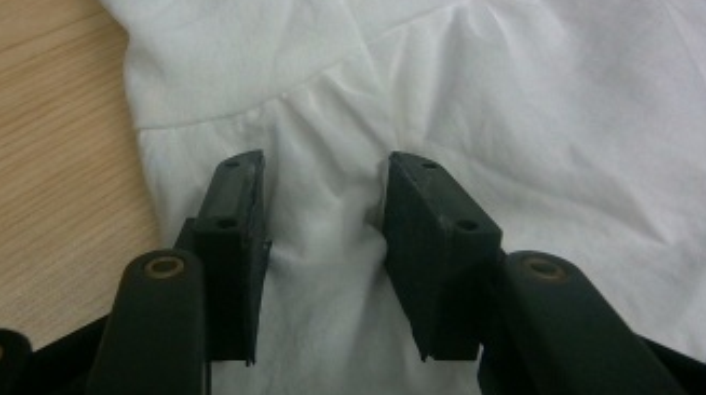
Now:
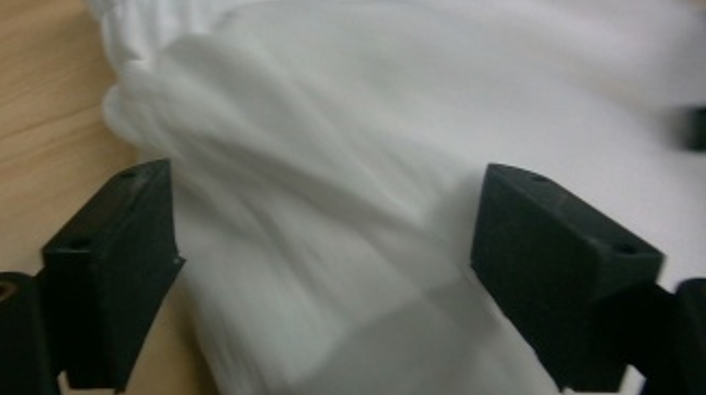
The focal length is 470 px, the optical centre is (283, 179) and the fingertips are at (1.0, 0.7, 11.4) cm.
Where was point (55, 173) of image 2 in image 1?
[38, 85]
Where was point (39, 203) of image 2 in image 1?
[24, 112]
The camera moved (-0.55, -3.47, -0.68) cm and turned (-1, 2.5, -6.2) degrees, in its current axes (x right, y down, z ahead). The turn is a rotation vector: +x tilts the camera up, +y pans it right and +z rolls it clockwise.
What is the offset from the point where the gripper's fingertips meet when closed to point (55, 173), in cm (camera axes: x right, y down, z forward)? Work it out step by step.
In image 1: (38, 85)
Lens distortion: small
Without the rotation = (38, 85) rotated by (1, -2.5, 6.2) degrees = (23, 46)
Parallax in y = 46 − 173 = -127 px
Pixels from centre = 46 − 179 = -133 px
Depth = (focal length × move down − pixels from centre × move ahead) ÷ parallax = (470 × (-3.47) − (-133) × (-0.68)) ÷ (-127) = (-1630.9 − 90.44) ÷ (-127) = -1721.34 ÷ (-127) = 13.6 cm
Right of the camera = (x − centre x) × depth ÷ focal length = (55 − 283) × 13.6 ÷ 470 = -6.6 cm
Down from the camera = (y − centre y) × depth ÷ focal length = (173 − 179) × 13.6 ÷ 470 = -0.2 cm
Offset = (right, down, depth) − fingertips = (-6.6, -0.2, 13.6) − (1.0, 0.7, 11.4) = (-7.6, -0.9, 2.2) cm
If I closed now, would that point be between the fingertips? no
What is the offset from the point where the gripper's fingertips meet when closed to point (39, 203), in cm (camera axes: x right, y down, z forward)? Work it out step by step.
In image 1: (24, 112)
Lens distortion: small
Without the rotation = (24, 112) rotated by (1, -2.5, 6.2) degrees = (5, 72)
Parallax in y = 72 − 203 = -131 px
Pixels from centre = 72 − 179 = -107 px
Depth = (focal length × move down − pixels from centre × move ahead) ÷ parallax = (470 × (-3.47) − (-107) × (-0.68)) ÷ (-131) = (-1630.9 − 72.76) ÷ (-131) = -1703.66 ÷ (-131) = 13.0 cm
Right of the camera = (x − centre x) × depth ÷ focal length = (39 − 283) × 13.0 ÷ 470 = -6.7 cm
Down from the camera = (y − centre y) × depth ÷ focal length = (203 − 179) × 13.0 ÷ 470 = 0.7 cm
Offset = (right, down, depth) − fingertips = (-6.7, 0.7, 13.0) − (1.0, 0.7, 11.4) = (-7.7, 0.0, 1.6) cm
If I closed now, would that point be between the fingertips? no
